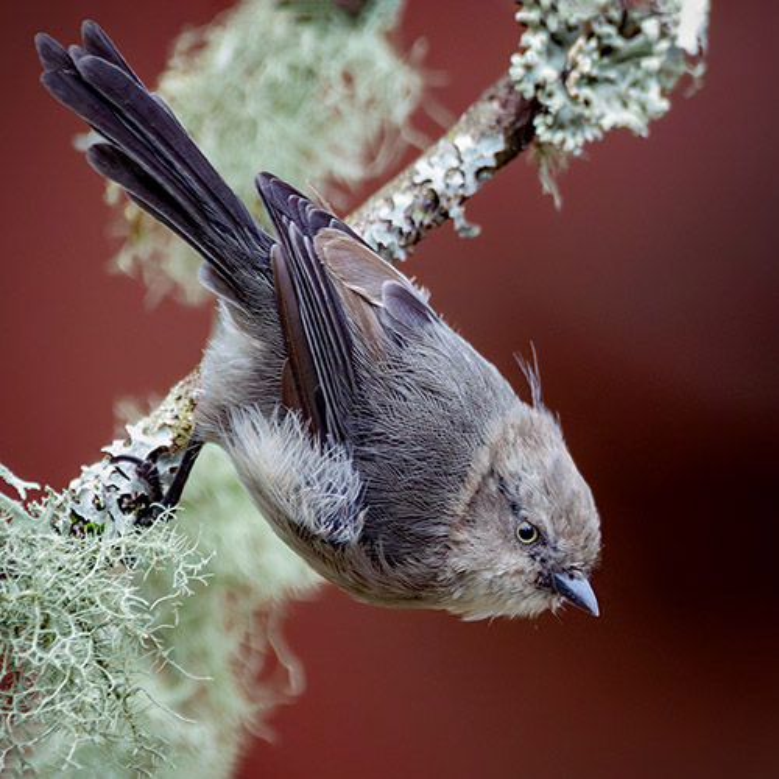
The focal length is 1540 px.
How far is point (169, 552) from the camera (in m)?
0.168
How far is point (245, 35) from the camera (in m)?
0.207
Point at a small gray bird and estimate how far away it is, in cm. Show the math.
Position in the image: (345, 387)
Edges: (41, 36), (541, 611)
Apparent size = √((541 − 41)² + (611 − 36)²) = 762 px
True size ≈ 9.6 cm
Depth = focal length × true size / apparent size = 1540 × 9.6 / 762 = 19.4 cm
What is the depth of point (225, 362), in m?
0.199
